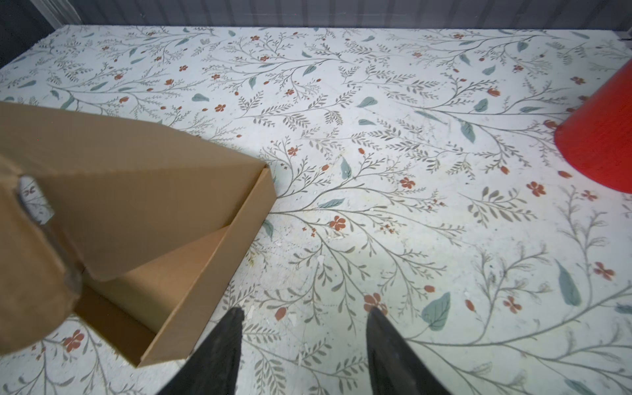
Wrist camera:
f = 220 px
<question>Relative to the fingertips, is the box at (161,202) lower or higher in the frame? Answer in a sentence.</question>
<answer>In the frame, the box at (161,202) appears higher than the fingertips.</answer>
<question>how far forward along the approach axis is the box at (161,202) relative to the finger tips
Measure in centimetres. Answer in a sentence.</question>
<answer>Along where the gripper points, the separation between its tips and the box at (161,202) is 4.1 centimetres.</answer>
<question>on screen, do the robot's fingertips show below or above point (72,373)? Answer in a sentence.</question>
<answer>The robot's fingertips appear above point (72,373) in the photo.</answer>
